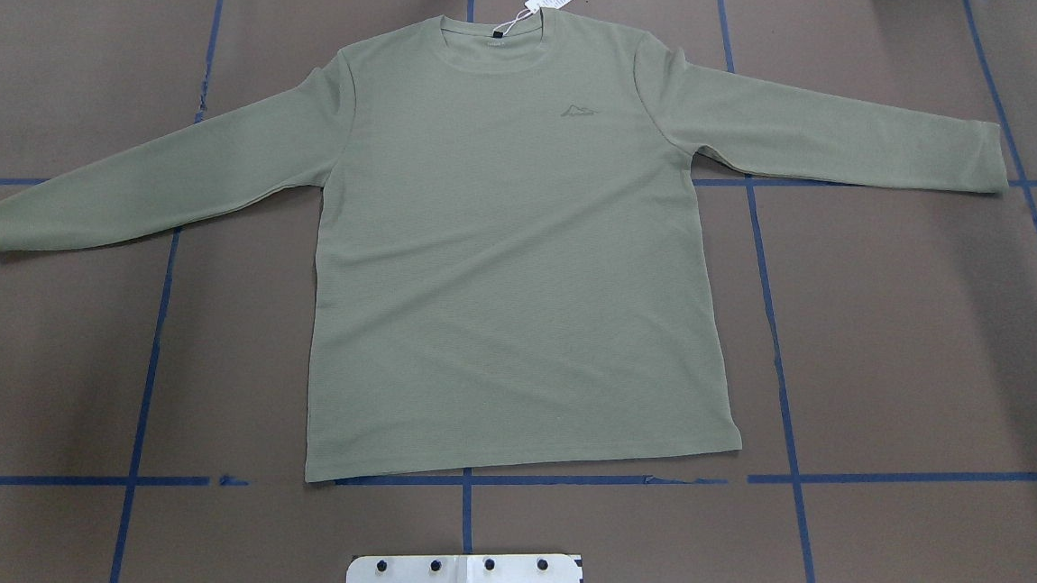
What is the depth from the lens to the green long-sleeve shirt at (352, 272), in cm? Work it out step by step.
Physical size ≈ 59.8 cm
Edge pixels: (334, 65), (371, 479)
Size in pixels = √((371 - 334)² + (479 - 65)²) = 416 px
Focal length ≈ 630 px
Depth = focal length × physical size / size in pixels = 630 × 59.8 / 416 = 90.6 cm
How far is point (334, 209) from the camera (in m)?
0.879
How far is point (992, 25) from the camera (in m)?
1.013
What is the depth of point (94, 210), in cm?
87.4
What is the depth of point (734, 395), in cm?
79.5
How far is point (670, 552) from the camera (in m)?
0.731
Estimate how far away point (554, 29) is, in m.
0.983
